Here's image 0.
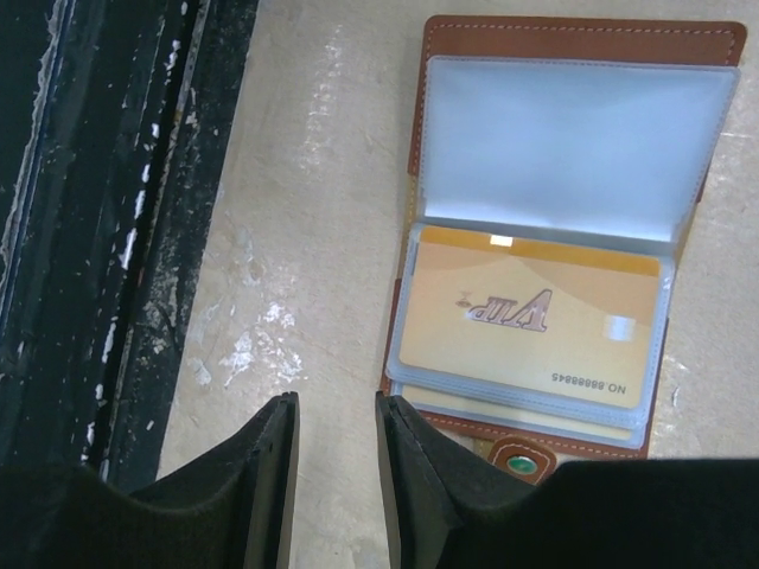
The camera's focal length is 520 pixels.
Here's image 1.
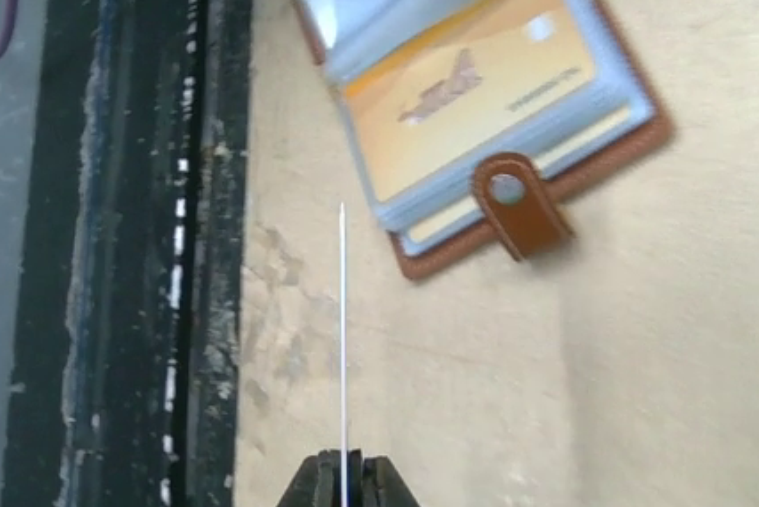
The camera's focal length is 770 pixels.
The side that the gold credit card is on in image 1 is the right.
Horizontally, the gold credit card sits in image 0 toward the right.
